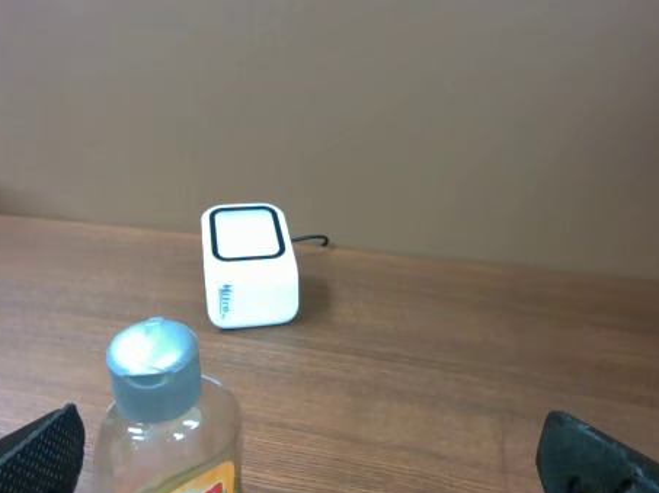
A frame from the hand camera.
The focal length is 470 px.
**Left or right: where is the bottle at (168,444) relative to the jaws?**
Left

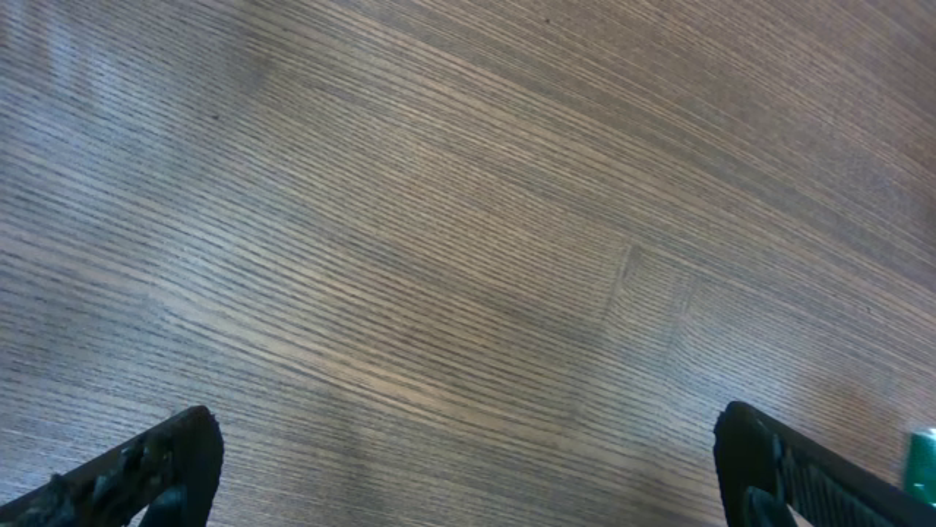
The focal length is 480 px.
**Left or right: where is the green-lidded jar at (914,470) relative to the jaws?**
Right

